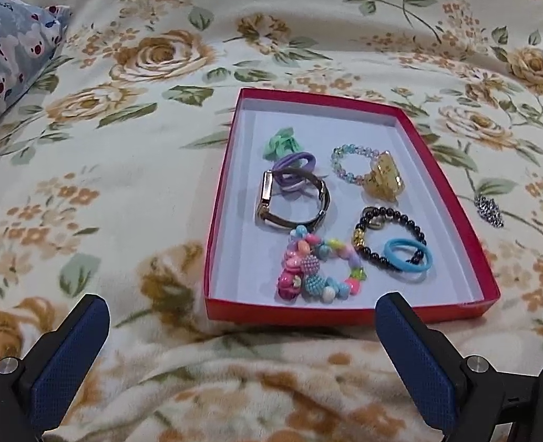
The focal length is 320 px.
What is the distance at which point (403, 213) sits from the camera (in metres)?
0.288

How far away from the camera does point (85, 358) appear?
8.2 cm

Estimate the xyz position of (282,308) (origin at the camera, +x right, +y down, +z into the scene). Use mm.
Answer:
(7, 50, 181)

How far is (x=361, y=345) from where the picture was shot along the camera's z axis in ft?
0.621

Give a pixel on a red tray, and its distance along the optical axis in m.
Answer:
(415, 198), 0.305 m

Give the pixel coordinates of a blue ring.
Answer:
(407, 257)

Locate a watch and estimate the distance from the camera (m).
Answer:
[292, 201], 0.284 m

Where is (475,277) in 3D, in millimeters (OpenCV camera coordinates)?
(170, 48, 227)

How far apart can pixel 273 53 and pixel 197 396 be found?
0.549 metres

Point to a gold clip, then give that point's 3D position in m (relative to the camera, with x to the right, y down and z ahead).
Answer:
(386, 171), at (0.107, -0.044, 0.286)

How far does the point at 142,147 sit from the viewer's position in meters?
0.350

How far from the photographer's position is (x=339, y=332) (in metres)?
0.217

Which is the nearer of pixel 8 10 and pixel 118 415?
pixel 118 415

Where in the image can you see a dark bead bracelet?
(386,230)

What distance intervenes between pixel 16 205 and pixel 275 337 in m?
0.317

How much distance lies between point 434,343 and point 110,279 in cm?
22.3

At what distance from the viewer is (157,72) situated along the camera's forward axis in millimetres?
488

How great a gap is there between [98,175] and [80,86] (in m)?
0.277

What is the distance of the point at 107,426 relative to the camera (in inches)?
5.88

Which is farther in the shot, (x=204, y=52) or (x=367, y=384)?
(x=204, y=52)

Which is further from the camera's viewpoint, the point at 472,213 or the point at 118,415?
the point at 472,213

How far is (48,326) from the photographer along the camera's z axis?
0.647 feet

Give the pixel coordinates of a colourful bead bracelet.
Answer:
[316, 270]
